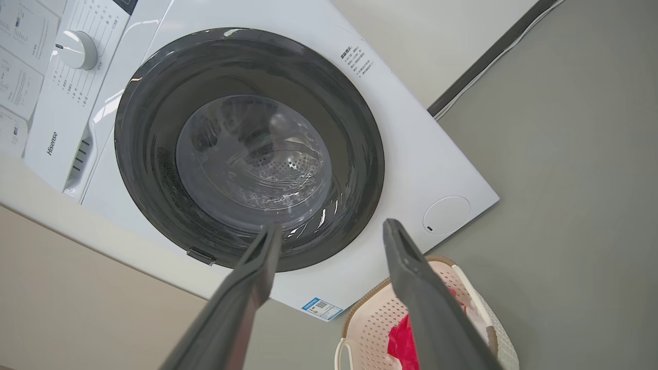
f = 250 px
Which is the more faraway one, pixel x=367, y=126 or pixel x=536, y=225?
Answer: Pixel x=536, y=225
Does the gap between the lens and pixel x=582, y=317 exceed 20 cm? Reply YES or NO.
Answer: YES
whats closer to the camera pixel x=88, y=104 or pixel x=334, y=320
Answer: Pixel x=88, y=104
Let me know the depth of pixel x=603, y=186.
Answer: 44.3 cm
